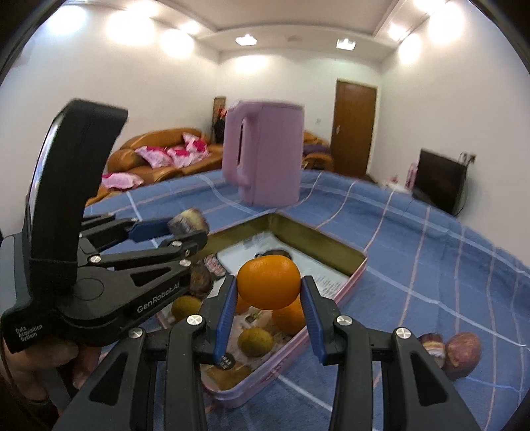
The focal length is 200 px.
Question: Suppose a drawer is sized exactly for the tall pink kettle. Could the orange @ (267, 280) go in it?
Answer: yes

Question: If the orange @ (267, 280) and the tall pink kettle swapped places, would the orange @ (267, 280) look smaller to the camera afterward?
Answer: yes

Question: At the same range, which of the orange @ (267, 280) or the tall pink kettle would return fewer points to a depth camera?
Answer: the orange

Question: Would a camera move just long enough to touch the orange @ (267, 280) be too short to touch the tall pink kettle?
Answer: yes

